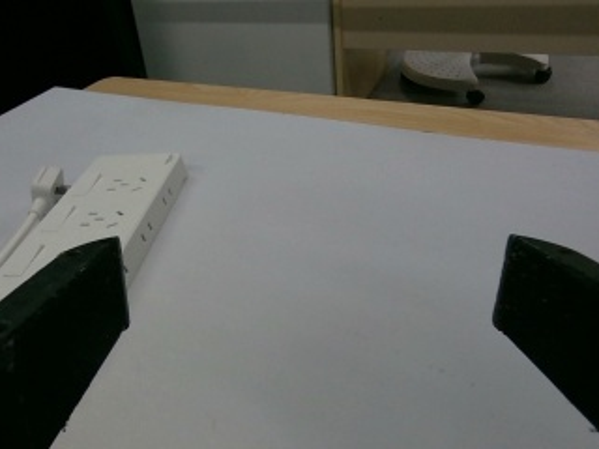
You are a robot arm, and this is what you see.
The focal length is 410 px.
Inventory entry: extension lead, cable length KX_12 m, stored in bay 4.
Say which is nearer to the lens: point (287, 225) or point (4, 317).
Point (4, 317)
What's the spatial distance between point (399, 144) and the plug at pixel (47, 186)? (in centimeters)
About 31.1 cm
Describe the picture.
Two dark gripper fingers reach over a white tabletop with a wooden edge, with a white power strip on the left and part of a wheeled base on the floor behind.
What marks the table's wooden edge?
Light wood grain
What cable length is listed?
The listed cable length is KX_12 m.
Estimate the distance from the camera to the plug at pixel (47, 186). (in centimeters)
About 32.7 cm
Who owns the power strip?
I can't tell from the photo who owns it.
